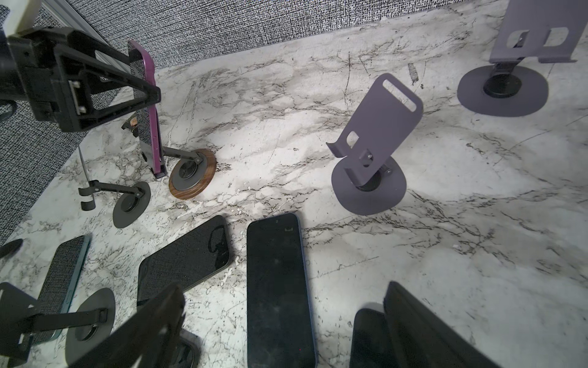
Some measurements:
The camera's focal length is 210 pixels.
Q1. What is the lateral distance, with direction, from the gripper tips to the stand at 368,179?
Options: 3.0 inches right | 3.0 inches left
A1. 3.0 inches right

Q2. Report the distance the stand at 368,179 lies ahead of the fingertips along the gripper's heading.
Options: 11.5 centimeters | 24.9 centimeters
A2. 11.5 centimeters

